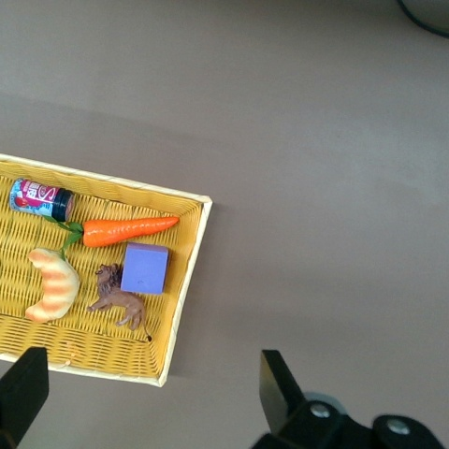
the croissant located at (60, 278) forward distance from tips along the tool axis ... 36.2 cm.
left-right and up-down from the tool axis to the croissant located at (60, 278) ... Left by 16.3 cm, then down by 5.9 cm.
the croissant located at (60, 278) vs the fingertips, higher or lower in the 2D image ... Higher.
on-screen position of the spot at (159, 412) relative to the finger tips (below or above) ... Below.
